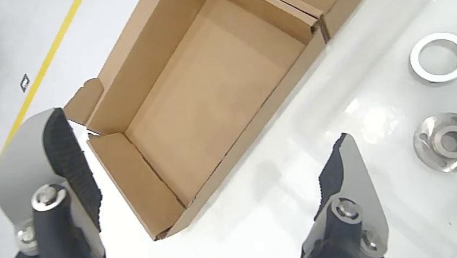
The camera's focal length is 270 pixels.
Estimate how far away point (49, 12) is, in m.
2.138
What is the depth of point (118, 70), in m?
0.425
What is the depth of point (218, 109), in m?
0.385
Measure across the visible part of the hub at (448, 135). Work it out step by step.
Actual size ~ 5.7 cm
Edges: (448, 112), (448, 172)
Size in pixels = 172 - 112 = 60 px
